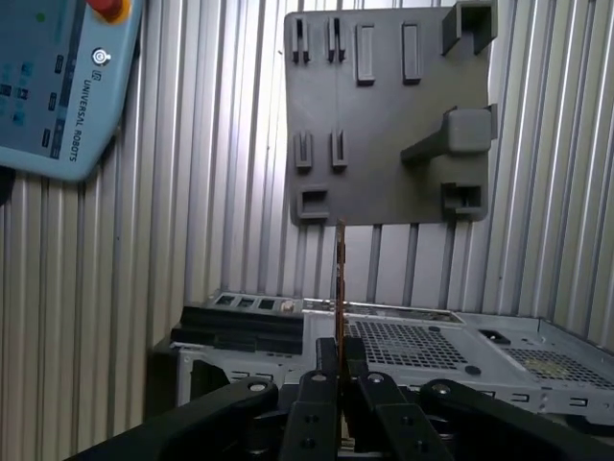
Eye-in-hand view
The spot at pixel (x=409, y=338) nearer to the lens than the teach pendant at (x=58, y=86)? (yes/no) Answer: yes
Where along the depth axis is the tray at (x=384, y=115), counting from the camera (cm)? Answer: 38.6 cm
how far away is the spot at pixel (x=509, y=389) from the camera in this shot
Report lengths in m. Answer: 0.239 m
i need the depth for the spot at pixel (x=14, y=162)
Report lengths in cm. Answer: 36.6 cm
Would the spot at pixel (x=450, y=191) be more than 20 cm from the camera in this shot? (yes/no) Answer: yes
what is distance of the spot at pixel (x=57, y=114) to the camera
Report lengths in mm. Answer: 367 mm
